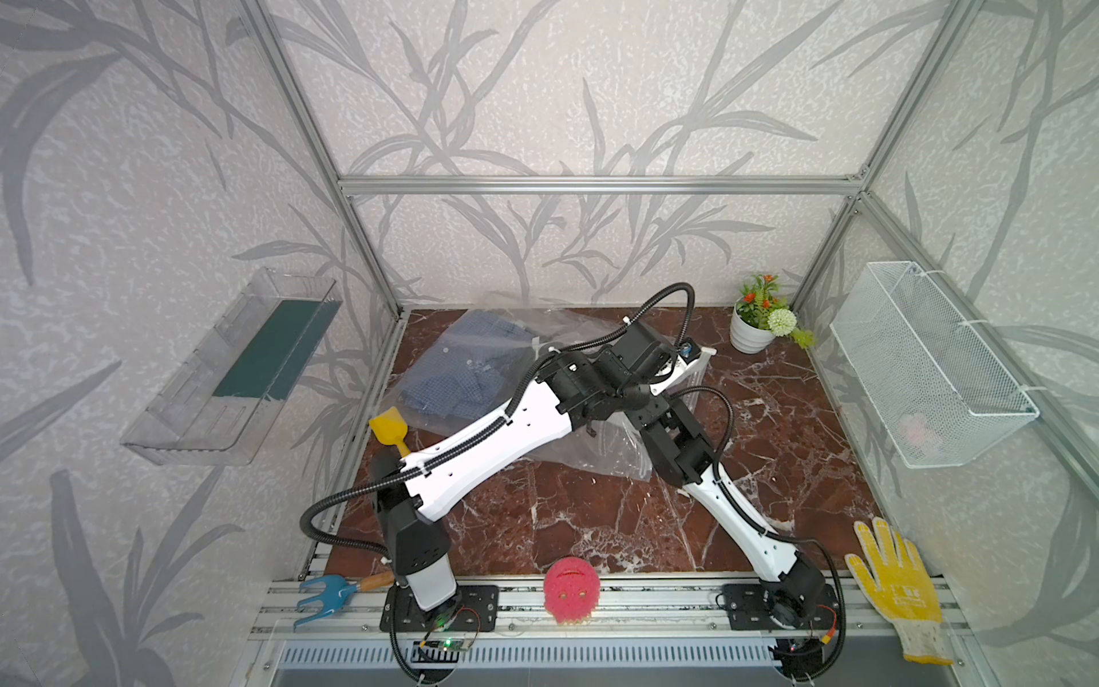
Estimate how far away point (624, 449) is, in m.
0.755
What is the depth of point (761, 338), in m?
1.071
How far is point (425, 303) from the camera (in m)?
1.265
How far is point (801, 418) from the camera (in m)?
1.002
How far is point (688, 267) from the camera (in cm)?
117.4
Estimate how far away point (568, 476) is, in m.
0.909
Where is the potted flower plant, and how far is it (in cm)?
(760, 315), 102.6 cm
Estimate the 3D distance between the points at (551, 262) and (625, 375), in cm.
71.0
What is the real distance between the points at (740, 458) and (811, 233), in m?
0.609
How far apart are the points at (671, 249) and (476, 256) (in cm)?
52.6
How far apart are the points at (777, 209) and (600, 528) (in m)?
0.854
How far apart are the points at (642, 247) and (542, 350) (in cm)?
42.8
